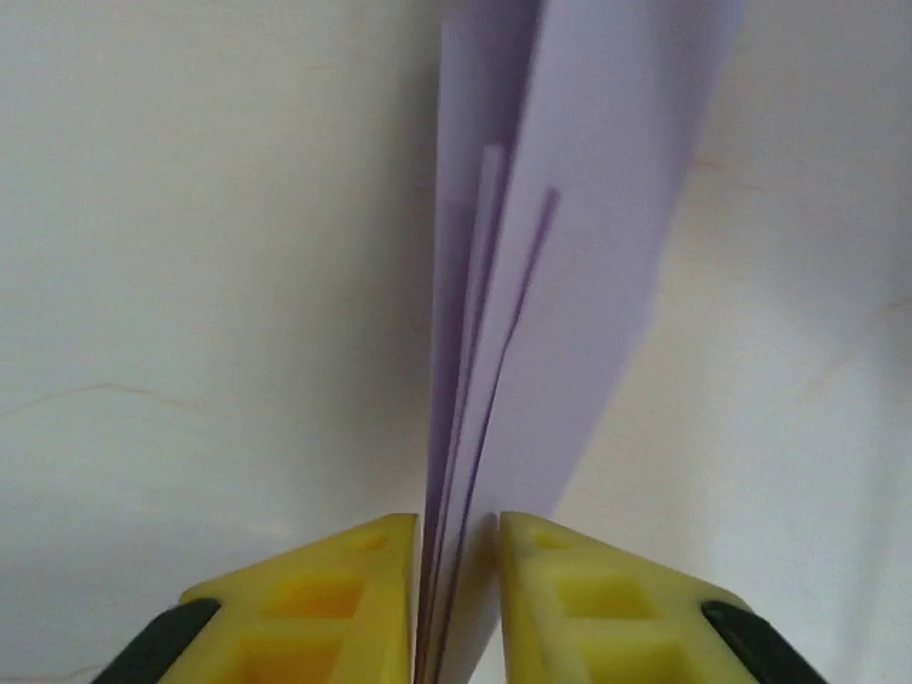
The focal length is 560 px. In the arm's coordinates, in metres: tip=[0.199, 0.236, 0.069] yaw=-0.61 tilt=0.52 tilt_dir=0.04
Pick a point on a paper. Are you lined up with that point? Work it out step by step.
Paper: pixel (590, 89)
Going straight down, the gripper lands at: (461, 542)
Offset right in the picture ~ 0.065 m
Offset up in the picture ~ 0.093 m
Picture right, in the arm's axes = (cos(yaw), sin(yaw)) = (cos(-0.61), sin(-0.61)) = (0.820, -0.573)
Picture up, in the arm's axes = (-sin(yaw), cos(yaw)) = (0.573, 0.820)
Move = offset right * picture right + offset up * picture up = 0.065 * (0.820, -0.573) + 0.093 * (0.573, 0.820) = (0.107, 0.039) m
Goal = tip + move = (0.199, 0.236) + (0.107, 0.039) = (0.306, 0.275) m
Length of the move = sqrt(0.107**2 + 0.039**2) = 0.114 m
Lined up (within 0.02 m)? 0.114 >= 0.02, so no
